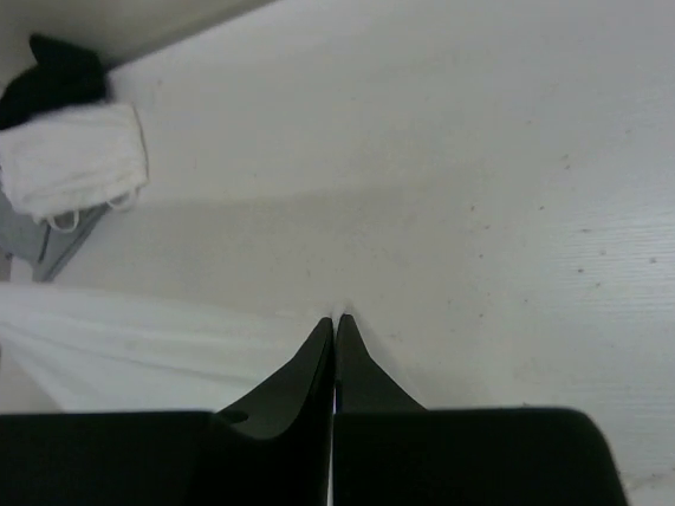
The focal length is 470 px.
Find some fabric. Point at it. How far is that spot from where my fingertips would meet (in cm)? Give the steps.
Where the fingertips would meet: pixel (337, 327), depth ≈ 14.9 cm
Fabric: pixel (76, 159), depth ≈ 55.8 cm
Ahead = object depth - fingertip depth = 55.8 - 14.9 = 40.9 cm
Right of the fingertips ≈ -33.1 cm
Down from the fingertips ≈ -15.0 cm
Straight-line distance = sqrt(ahead^2 + right^2 + down^2) = sqrt(40.9^2 + (-33.1)^2 + (-15.0)^2) = 54.7 cm
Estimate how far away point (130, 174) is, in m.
0.56
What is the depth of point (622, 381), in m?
0.31
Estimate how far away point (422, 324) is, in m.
0.38
